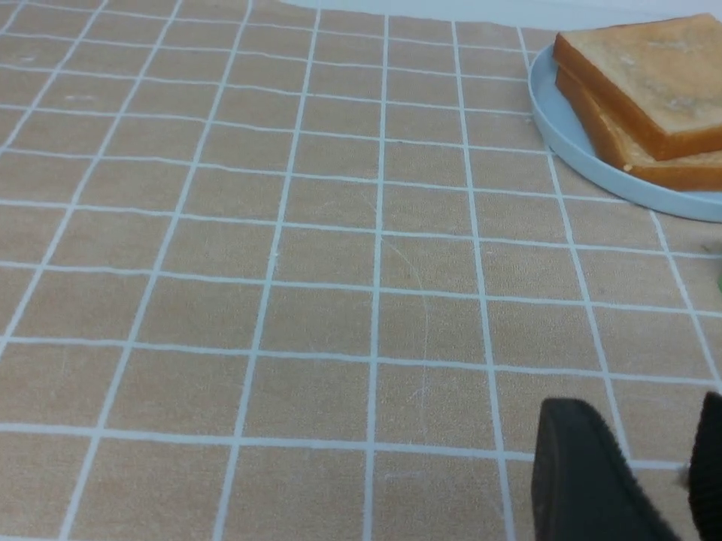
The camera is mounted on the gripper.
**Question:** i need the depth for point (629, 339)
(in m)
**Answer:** 0.292m

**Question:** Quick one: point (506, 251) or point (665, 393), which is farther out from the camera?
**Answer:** point (506, 251)

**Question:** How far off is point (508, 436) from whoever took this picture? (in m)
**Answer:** 0.254m

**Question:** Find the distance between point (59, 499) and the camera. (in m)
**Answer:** 0.227m

